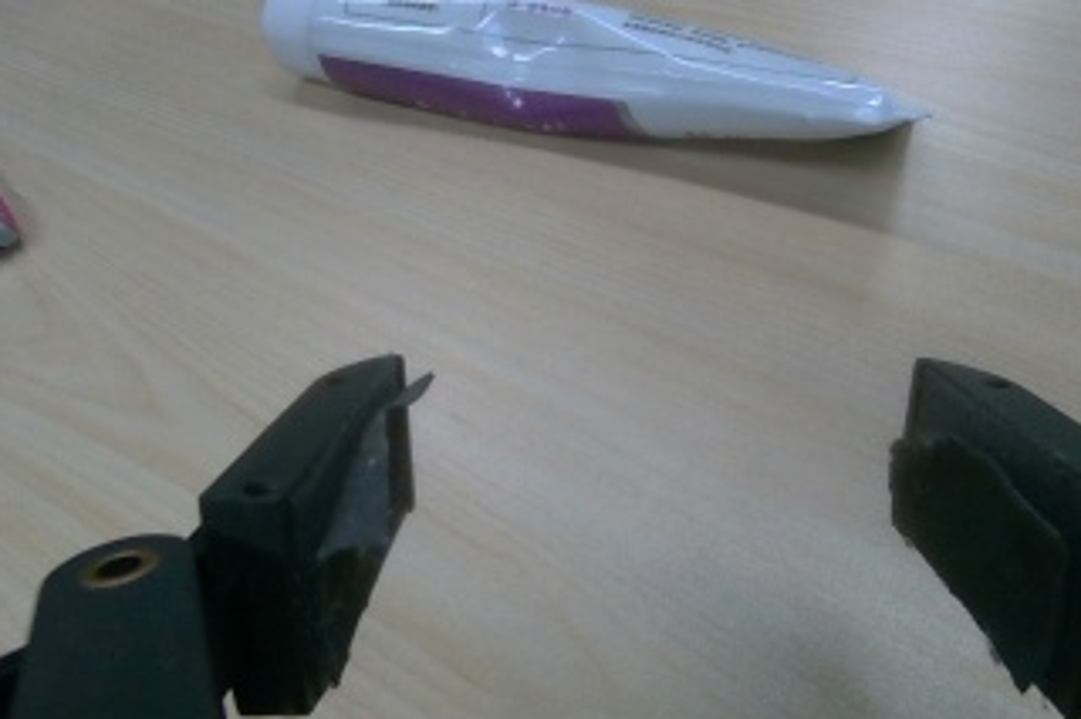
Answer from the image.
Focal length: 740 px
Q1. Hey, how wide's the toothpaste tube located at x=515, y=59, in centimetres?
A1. 3.4 centimetres

